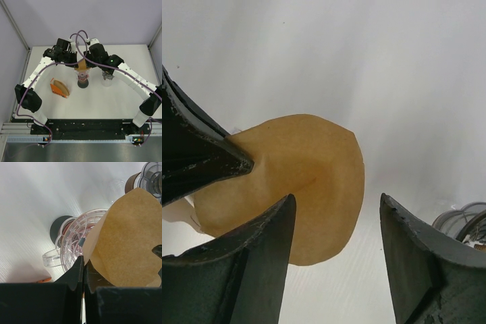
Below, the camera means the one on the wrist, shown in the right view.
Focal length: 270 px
The filter located at (301, 182) is at a depth of 7.1 in.
From the viewpoint of this photo, pixel (328, 235) is 6.5 in away.
Pixel (227, 26) lies at roughly 18.3 in from the camera.
Looking through the camera, pixel (340, 144) is about 6.7 in away.
A string stretched from the filter located at (301, 182) to pixel (328, 235) would measure 1.6 in.
From the lens, pixel (254, 72) is about 17.7 in away.
The picture puts pixel (366, 61) at a depth of 16.7 in.
The vector from pixel (331, 50) to pixel (254, 72) has a length of 5.2 in.
